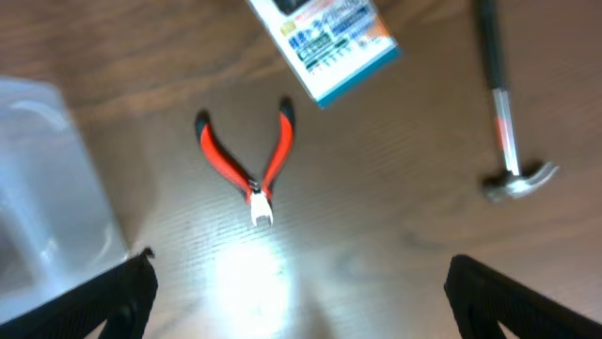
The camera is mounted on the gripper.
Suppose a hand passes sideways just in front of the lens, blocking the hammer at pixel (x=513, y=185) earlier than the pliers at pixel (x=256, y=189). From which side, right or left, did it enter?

right

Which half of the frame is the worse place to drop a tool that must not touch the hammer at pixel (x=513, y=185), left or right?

right

